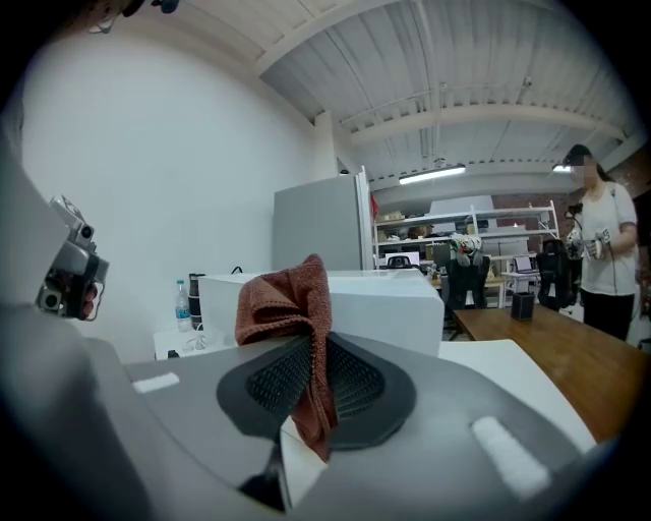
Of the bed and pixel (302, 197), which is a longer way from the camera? No bed visible.
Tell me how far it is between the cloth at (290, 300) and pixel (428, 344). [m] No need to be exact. 0.11
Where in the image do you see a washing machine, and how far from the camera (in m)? Washing machine not visible.
